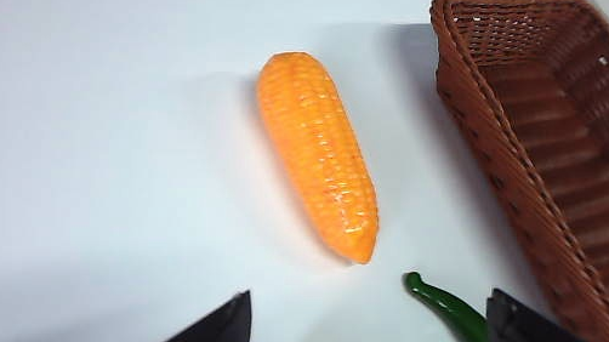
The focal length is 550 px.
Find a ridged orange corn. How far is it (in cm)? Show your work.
Position in the image: (301, 106)
Endpoints: (279, 53), (364, 262)
Apparent size = sqrt((364 - 279)^2 + (262 - 53)^2) = 226 px
Physical size ≈ 13.4 cm
Depth = focal length * physical size / apparent size = 550 * 13.4 / 226 = 32.6 cm
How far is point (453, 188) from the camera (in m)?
0.407
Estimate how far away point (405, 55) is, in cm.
45.7
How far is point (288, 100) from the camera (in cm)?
31.6
